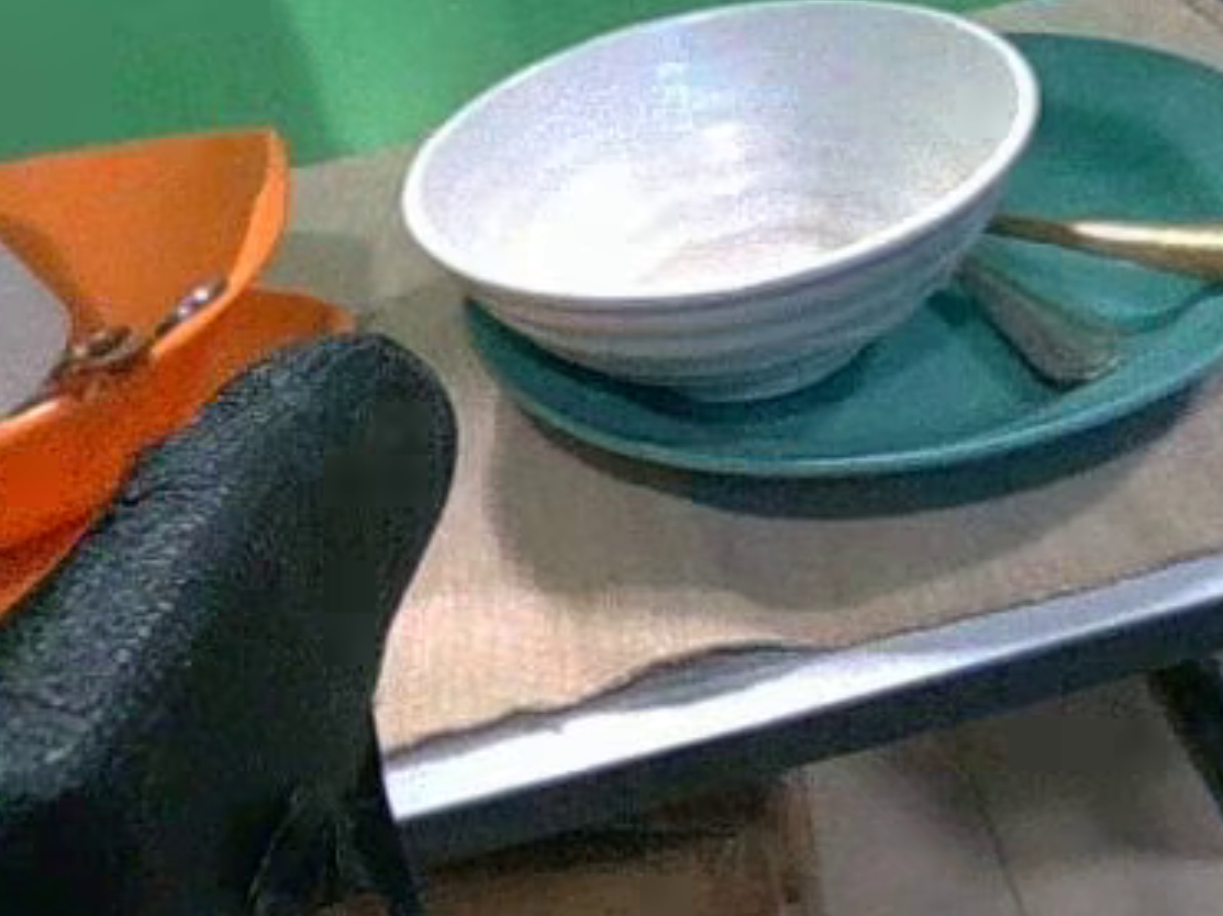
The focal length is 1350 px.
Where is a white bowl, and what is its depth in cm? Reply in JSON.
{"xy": [703, 199], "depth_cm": 37.5}
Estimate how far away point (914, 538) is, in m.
0.28
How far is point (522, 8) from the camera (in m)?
0.50
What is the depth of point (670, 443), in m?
0.29
